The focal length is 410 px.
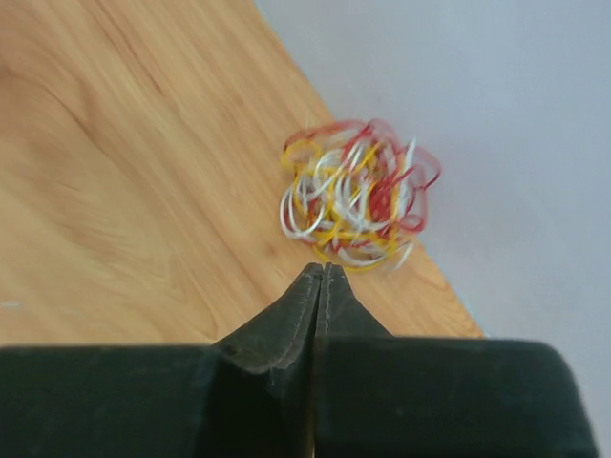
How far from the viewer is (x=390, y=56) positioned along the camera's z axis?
0.23m

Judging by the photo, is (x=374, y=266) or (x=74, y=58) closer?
(x=74, y=58)

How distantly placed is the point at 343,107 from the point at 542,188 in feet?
0.44

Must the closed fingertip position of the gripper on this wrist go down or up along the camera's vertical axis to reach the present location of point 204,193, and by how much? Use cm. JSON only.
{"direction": "up", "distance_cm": 3.6}

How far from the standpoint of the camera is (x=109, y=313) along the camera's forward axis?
187 mm

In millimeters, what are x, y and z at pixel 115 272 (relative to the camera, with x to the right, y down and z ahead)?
(-86, 20, 193)

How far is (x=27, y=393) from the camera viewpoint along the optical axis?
0.03m

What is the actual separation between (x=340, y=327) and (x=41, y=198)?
16.3 cm

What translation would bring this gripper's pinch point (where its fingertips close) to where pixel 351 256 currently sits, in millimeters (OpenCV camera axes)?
(24, 0, 108)

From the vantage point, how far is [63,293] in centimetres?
18.1

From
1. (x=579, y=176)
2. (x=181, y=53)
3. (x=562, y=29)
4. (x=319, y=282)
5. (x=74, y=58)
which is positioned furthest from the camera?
(x=181, y=53)

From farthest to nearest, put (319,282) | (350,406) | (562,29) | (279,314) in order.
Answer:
(562,29), (319,282), (279,314), (350,406)

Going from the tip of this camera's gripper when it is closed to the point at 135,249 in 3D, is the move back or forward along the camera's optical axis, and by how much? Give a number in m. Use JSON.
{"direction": "forward", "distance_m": 0.050}

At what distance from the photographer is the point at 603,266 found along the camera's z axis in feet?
0.67

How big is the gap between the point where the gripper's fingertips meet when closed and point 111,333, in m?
0.10

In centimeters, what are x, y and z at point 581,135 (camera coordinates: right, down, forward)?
(13.0, -4.4, 18.2)

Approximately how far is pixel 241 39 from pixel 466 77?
147 millimetres

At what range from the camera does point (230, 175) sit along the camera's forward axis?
235mm

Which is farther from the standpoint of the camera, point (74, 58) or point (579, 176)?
point (74, 58)

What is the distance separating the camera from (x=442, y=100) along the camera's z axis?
0.22 metres

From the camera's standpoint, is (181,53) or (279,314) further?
(181,53)

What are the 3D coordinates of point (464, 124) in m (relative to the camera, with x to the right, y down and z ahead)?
(0.088, -0.058, 0.219)

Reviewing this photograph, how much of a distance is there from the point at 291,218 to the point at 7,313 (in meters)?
0.14

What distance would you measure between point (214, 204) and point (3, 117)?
0.10m

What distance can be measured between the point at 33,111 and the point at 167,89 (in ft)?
0.21

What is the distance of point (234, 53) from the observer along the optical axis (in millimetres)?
262

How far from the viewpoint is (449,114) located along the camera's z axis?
222 mm
